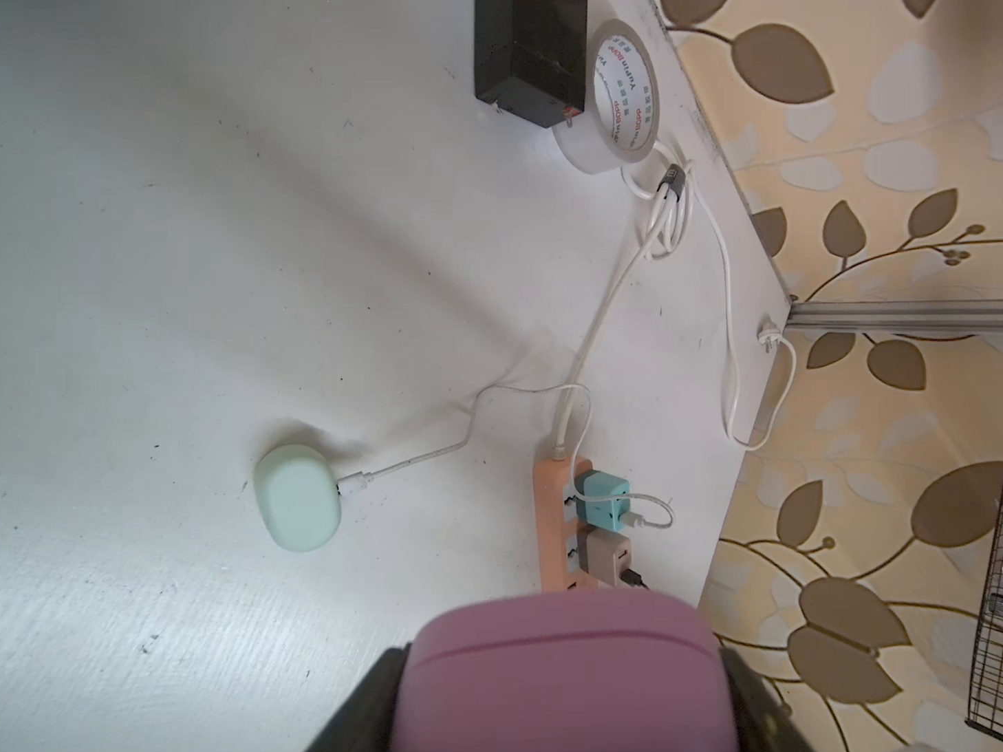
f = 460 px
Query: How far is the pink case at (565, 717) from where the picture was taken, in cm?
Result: 6.5 cm
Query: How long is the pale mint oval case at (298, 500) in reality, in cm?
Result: 6.0 cm
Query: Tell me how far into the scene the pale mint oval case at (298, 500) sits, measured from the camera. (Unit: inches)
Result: 10.4 in
